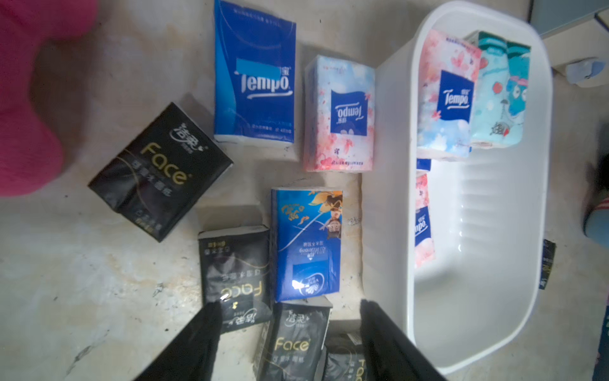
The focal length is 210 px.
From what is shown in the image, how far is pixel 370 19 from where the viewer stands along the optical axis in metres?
0.192

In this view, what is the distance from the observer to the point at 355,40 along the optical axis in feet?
0.614

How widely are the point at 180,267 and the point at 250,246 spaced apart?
2.09 inches

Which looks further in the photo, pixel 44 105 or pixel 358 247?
pixel 358 247

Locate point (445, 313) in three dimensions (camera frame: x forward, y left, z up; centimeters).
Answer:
(20.8, -14.7, -11.2)

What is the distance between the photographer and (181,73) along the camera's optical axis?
0.466 ft

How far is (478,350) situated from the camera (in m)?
0.175

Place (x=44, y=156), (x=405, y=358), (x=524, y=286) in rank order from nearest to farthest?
(x=405, y=358) < (x=44, y=156) < (x=524, y=286)

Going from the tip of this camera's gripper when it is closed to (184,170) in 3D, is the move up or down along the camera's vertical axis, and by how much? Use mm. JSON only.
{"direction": "up", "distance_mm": 62}

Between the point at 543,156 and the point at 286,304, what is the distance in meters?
0.250

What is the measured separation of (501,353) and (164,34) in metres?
0.510

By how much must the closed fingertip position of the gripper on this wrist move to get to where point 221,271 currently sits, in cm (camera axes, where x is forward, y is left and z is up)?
(4.0, 4.7, 0.3)

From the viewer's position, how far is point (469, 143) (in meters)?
0.151

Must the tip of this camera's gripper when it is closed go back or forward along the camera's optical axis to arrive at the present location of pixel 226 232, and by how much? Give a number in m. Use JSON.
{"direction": "forward", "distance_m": 0.048}

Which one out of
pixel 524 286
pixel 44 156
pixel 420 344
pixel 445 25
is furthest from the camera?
pixel 524 286

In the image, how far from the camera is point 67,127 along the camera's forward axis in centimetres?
12.3

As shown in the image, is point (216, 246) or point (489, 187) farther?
point (489, 187)

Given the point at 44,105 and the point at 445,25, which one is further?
the point at 445,25

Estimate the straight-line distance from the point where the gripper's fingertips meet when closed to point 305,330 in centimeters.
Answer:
7.8

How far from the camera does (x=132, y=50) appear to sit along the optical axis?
13.2cm

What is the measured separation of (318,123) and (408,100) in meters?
0.058

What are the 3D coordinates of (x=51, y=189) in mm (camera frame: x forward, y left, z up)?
(122, 141, 1)

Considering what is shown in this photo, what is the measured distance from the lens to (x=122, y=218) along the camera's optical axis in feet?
0.442

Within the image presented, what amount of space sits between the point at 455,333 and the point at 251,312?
0.606 feet

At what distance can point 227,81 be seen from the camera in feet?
0.410

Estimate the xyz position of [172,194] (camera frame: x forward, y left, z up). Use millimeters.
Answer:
(122, 71, -2)

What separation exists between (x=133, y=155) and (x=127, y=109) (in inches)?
1.49
